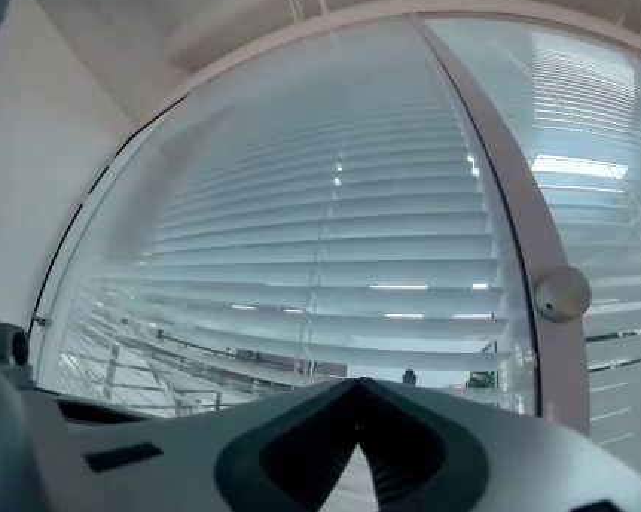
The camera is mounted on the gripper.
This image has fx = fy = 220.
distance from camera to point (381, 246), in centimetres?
Around 19 centimetres.
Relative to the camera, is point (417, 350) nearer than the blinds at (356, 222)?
yes
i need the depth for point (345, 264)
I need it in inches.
Approximately 8 inches.
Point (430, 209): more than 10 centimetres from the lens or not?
yes
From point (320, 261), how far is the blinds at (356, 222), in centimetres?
Straight line: 5 centimetres.
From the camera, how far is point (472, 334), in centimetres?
Depth: 13 centimetres.
